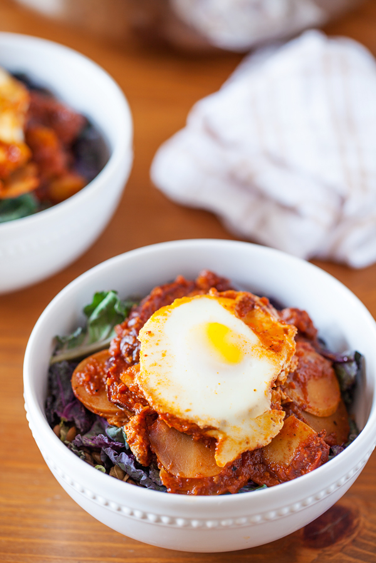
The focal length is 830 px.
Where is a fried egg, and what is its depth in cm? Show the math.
Pixel: (217, 368)
Edge pixels: (173, 303), (268, 442)
Apparent span = √((268 - 173)² + (442 - 303)²) = 168 px
Actual span ≈ 6.5 cm
Depth = focal length × actual span / apparent span = 830 × 6.5 / 168 = 32.1 cm
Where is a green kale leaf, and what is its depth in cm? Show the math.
Pixel: (93, 327)
Edge pixels: (51, 363), (131, 299)
Apparent span = √((131 - 51)² + (363 - 299)²) = 102 px
Actual span ≈ 4.6 cm
Depth = focal length × actual span / apparent span = 830 × 4.6 / 102 = 37.4 cm
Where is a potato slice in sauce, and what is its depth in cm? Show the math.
Pixel: (313, 383)
Edge pixels: (300, 342), (324, 416)
Apparent span = √((324 - 300)² + (416 - 342)²) = 78 px
Actual span ≈ 3.3 cm
Depth = focal length × actual span / apparent span = 830 × 3.3 / 78 = 35.1 cm
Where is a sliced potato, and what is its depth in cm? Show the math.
Pixel: (96, 387)
Edge pixels: (84, 358), (111, 423)
Apparent span = √((111 - 84)² + (423 - 358)²) = 70 px
Actual span ≈ 2.9 cm
Depth = focal length × actual span / apparent span = 830 × 2.9 / 70 = 34.4 cm
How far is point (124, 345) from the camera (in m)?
0.346
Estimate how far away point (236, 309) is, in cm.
34.2
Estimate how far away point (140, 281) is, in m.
0.391
